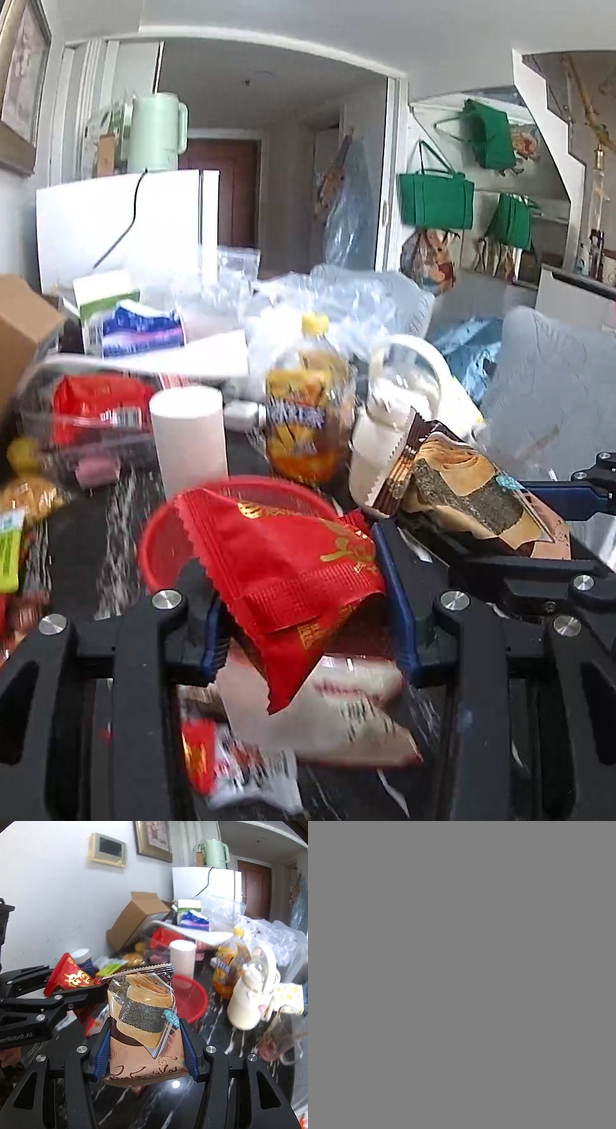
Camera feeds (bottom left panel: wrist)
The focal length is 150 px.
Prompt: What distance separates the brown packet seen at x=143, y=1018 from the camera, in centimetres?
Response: Looks like 10.1 cm.

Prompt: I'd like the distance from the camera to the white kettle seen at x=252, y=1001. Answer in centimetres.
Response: 24.2 cm or so.

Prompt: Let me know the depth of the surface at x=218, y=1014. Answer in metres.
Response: Roughly 0.348 m.

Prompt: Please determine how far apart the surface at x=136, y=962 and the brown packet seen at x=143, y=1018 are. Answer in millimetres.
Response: I get 466 mm.

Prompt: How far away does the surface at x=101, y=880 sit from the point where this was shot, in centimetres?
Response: Looks like 50.6 cm.

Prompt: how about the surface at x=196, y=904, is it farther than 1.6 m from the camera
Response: nope

